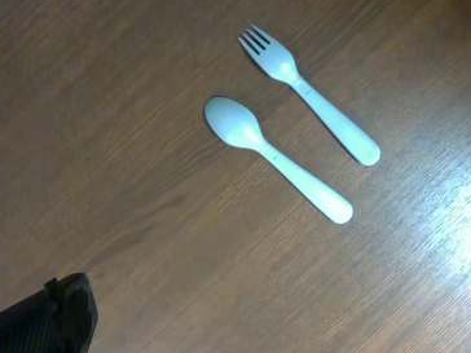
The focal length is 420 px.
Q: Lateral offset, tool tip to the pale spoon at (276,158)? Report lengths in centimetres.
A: left: 1.9
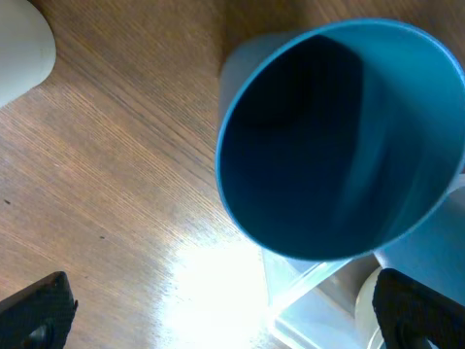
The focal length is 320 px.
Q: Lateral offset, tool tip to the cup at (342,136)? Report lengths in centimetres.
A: right: 7.0
